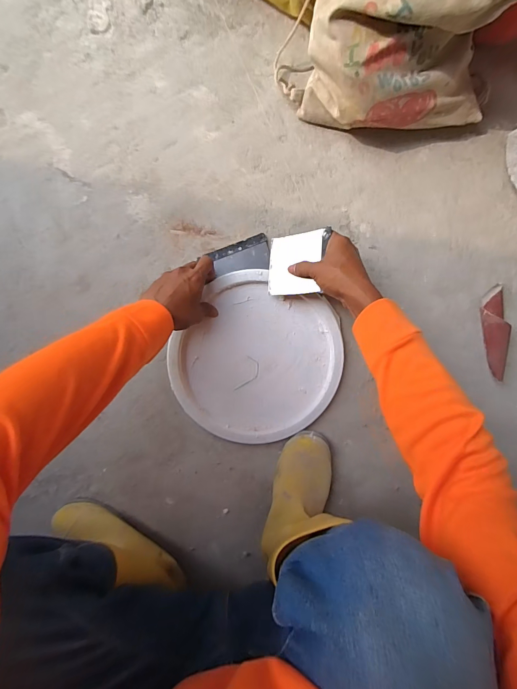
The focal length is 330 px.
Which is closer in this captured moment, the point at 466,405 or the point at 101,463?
the point at 466,405

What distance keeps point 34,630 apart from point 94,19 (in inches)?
29.65

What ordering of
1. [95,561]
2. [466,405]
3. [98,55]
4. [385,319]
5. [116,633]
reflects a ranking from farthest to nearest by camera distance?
1. [98,55]
2. [385,319]
3. [466,405]
4. [95,561]
5. [116,633]

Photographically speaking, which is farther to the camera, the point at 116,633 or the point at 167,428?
the point at 167,428

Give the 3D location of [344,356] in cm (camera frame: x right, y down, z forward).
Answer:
(15.1, 2.2, 58.8)

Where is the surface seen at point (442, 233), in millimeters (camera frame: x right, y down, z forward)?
(334, -201, 603)

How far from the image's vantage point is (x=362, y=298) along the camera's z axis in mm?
441

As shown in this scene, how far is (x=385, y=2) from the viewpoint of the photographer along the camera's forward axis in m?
0.40

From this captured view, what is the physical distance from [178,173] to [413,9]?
369 mm

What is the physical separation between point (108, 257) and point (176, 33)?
0.37m

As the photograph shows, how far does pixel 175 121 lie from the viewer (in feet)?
1.76

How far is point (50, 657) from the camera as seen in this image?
0.751 feet

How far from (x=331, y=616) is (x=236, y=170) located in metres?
0.58

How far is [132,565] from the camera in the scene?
19.06 inches

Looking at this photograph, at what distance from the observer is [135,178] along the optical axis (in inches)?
21.25

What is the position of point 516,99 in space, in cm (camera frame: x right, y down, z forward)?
(45.6, -43.4, 58.9)

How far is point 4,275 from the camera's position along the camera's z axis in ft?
1.76

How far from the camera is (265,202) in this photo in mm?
563

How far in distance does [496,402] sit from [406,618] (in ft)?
1.94

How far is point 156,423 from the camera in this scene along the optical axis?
583mm

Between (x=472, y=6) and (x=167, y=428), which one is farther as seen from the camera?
(x=167, y=428)

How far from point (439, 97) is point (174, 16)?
430 millimetres

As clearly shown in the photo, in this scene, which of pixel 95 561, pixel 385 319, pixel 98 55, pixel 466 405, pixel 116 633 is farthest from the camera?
pixel 98 55
